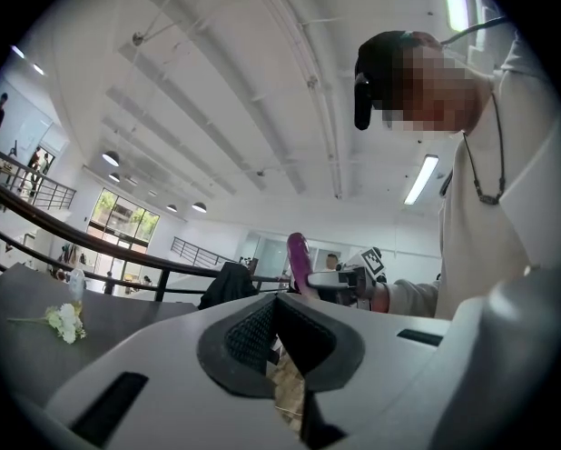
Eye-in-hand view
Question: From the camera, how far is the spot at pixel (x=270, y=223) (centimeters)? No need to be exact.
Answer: Looks like 454cm.

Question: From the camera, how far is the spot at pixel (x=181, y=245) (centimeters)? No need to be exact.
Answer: Looks like 581cm.

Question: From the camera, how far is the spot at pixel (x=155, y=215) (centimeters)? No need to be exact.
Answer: Looks like 552cm.

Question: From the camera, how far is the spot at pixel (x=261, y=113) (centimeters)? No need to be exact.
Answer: Looks like 218cm.

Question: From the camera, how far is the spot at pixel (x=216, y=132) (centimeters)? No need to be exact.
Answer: Looks like 289cm.

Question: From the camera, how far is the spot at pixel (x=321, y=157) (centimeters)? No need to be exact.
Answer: Looks like 282cm.

